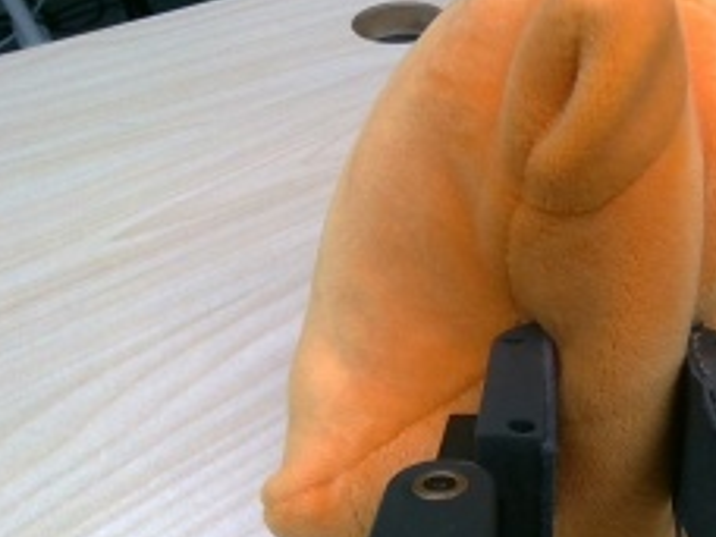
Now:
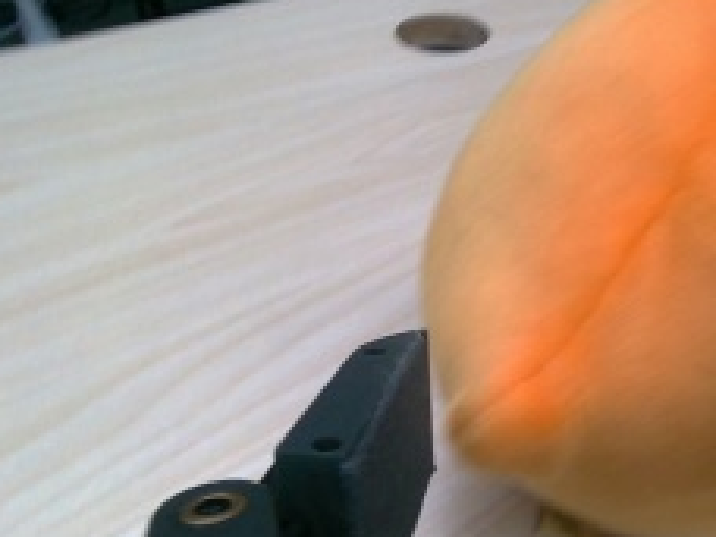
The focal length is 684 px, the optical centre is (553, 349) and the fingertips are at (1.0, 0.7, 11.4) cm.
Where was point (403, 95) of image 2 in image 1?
[356, 90]
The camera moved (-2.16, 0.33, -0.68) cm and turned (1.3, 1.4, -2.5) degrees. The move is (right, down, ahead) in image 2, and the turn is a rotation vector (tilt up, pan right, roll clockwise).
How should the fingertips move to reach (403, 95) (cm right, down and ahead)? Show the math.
Same point in image 1: (356, 90)
Lens distortion: small
Corrected for the turn = (356, 90) rotated by (-1.3, -1.4, 2.5) degrees = (351, 97)
Shift in x = 351 - 403 = -52 px
Pixels from centre = 351 - 553 = -202 px
Depth = (focal length × move right - pixels from centre × move ahead) / shift = (684 × (-2.16) - (-202) × (-0.68)) / (-52) = (-1477.44 - 137.36) / (-52) = -1614.8 / (-52) = 31.1 cm
Right of the camera = (x - centre x) × depth / focal length = (403 - 553) × 31.1 / 684 = -6.8 cm
Down from the camera = (y - centre y) × depth / focal length = (95 - 349) × 31.1 / 684 = -11.5 cm
Offset = (right, down, depth) - fingertips = (-6.8, -11.5, 31.1) - (1.0, 0.7, 11.4) = (-7.8, -12.2, 19.7) cm
If I closed now, would that point be between the fingertips? no
